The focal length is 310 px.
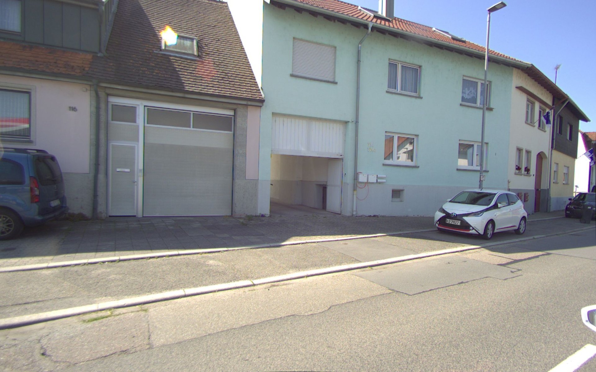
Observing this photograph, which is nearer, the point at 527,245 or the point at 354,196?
the point at 527,245

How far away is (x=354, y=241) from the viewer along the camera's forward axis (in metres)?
7.68

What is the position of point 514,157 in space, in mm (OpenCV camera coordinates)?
(11881, -1656, 16967)

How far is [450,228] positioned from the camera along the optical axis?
948 centimetres

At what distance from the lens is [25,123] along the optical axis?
8.41m

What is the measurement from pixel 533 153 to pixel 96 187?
2362 centimetres

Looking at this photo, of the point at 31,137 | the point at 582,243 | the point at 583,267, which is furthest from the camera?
the point at 582,243

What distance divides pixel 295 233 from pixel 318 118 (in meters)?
5.38

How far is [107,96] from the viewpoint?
9100 mm

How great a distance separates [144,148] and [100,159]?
4.03 feet

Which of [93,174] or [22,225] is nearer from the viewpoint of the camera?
[22,225]

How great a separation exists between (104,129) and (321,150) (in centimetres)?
720

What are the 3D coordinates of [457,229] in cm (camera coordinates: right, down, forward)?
(482, 122, 936)

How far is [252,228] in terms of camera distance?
8262 millimetres

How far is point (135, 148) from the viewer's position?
9485 millimetres

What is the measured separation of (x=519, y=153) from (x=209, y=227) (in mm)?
17231

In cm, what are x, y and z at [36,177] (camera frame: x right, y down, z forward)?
(-587, -23, 681)

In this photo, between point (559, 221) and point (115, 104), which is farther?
point (559, 221)

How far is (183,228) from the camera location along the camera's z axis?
7811 millimetres

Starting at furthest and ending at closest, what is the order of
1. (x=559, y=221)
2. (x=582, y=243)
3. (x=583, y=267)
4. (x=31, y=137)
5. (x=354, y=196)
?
(x=559, y=221) > (x=354, y=196) > (x=582, y=243) > (x=31, y=137) > (x=583, y=267)

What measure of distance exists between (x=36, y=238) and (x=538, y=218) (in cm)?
1902

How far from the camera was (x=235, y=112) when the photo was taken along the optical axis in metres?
10.3

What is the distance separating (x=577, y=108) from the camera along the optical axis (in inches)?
952
